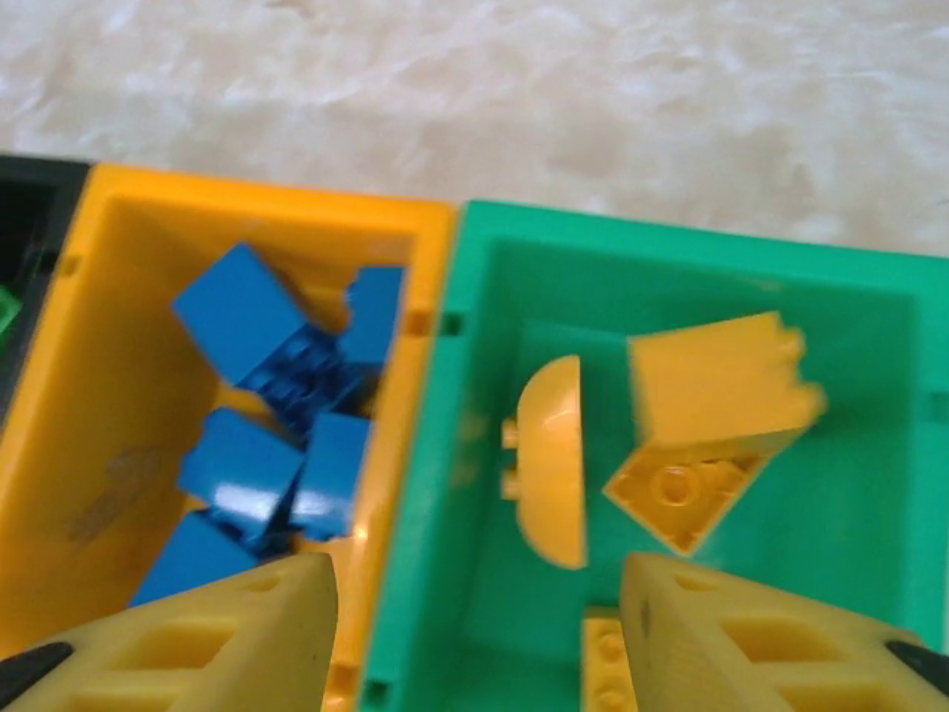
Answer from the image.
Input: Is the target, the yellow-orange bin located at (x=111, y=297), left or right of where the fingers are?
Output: Left, no doubt.
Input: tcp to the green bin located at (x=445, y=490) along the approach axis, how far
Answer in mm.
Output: Around 47 millimeters forward.
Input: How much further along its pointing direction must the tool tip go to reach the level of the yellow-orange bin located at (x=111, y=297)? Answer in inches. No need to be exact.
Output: Approximately 4 inches.
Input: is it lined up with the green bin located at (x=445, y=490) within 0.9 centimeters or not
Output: No
